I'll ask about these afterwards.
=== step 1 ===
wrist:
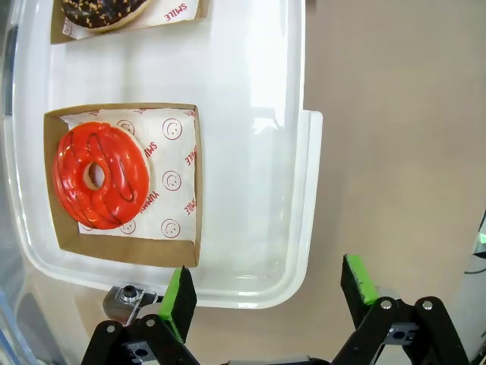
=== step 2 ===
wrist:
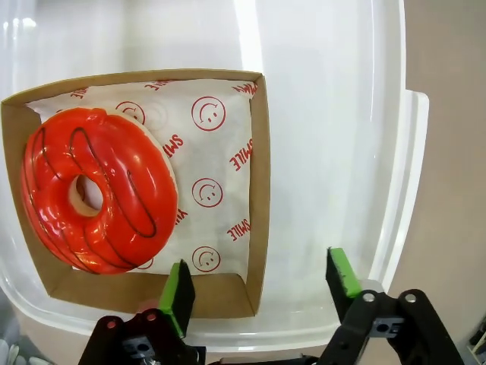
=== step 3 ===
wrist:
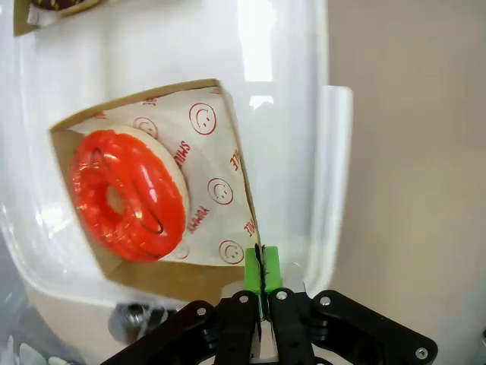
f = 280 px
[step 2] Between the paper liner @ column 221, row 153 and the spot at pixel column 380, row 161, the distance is 91 mm.
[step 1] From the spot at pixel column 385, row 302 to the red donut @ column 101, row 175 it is 221 mm.
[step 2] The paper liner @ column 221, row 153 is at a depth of 144 mm.
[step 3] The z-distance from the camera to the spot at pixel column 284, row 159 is 189 mm.
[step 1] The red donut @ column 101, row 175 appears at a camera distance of 213 mm.
